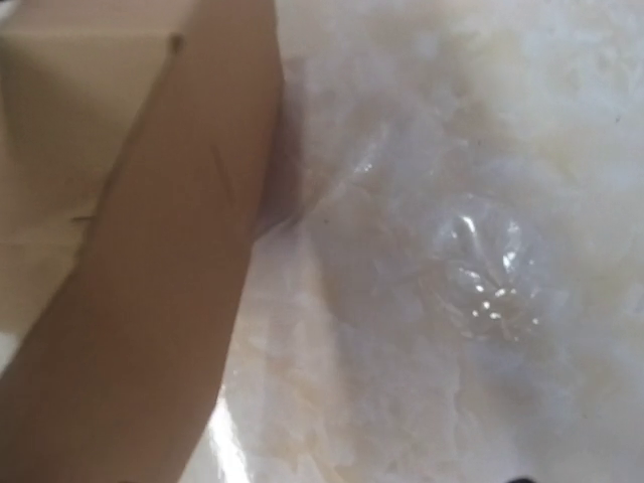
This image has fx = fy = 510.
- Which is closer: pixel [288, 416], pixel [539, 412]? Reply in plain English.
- Pixel [539, 412] is closer.
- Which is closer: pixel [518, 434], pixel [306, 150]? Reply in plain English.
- Pixel [518, 434] is closer.
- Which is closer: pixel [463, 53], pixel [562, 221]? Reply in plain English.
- Pixel [562, 221] is closer.
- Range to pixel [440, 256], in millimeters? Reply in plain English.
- Depth: 215 millimeters.
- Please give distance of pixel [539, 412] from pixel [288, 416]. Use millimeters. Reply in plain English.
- Close to 104 millimeters.
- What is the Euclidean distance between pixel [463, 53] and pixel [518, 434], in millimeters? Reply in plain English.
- About 176 millimeters apart.
